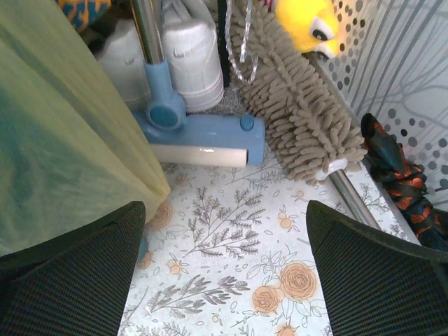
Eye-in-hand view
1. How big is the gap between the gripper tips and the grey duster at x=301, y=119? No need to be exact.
approx. 0.20 metres
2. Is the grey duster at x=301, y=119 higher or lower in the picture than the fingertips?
higher
